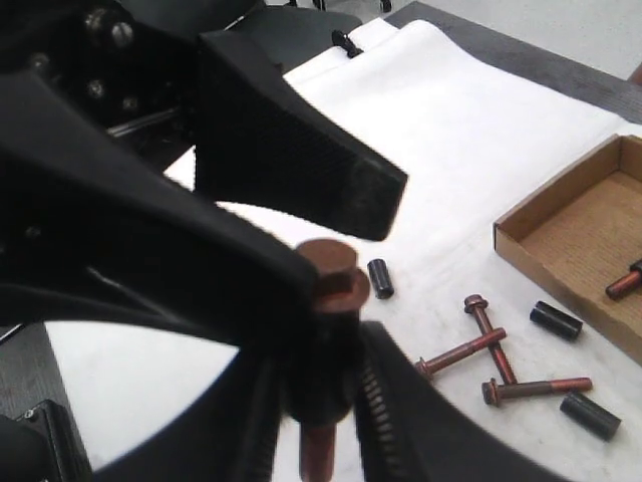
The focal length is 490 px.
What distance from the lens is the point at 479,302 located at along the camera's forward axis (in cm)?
39.8

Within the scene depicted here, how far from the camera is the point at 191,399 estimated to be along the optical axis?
42.8cm

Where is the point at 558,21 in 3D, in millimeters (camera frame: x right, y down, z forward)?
(853, -711, 1789)

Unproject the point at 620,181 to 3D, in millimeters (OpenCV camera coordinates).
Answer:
(273, -35, 454)

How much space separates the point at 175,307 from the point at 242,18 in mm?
1643

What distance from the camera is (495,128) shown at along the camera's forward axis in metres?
0.542

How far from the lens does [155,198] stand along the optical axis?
0.292 ft

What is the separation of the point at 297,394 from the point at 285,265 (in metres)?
0.038

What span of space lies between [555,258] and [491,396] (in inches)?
5.47

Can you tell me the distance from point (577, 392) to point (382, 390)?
0.316 meters

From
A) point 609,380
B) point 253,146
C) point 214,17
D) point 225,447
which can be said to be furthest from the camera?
point 214,17

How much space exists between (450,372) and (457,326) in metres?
0.039

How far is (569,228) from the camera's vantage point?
0.436 m

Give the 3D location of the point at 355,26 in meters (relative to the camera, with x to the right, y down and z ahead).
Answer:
(0.091, -0.511, 1.312)

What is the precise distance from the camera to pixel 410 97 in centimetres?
61.3

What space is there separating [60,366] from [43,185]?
477 mm

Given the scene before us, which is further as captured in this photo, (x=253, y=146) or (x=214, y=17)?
(x=214, y=17)

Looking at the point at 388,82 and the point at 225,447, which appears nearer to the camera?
the point at 225,447

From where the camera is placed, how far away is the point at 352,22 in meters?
1.333

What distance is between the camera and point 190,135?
0.157m

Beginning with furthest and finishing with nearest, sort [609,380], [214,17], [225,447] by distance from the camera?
1. [214,17]
2. [609,380]
3. [225,447]

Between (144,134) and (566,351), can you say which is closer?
(144,134)

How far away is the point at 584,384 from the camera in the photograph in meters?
0.347
